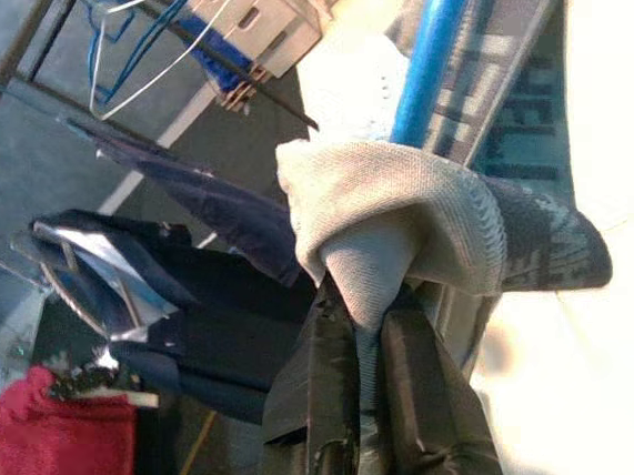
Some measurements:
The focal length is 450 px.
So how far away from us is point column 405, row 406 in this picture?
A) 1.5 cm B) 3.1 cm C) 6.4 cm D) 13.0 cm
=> C) 6.4 cm
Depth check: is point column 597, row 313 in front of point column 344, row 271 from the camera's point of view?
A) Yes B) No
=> B) No
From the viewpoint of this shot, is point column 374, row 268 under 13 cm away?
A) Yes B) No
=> A) Yes
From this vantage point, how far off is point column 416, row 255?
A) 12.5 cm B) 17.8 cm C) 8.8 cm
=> C) 8.8 cm
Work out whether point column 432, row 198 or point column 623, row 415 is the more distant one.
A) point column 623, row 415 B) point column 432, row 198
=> A) point column 623, row 415
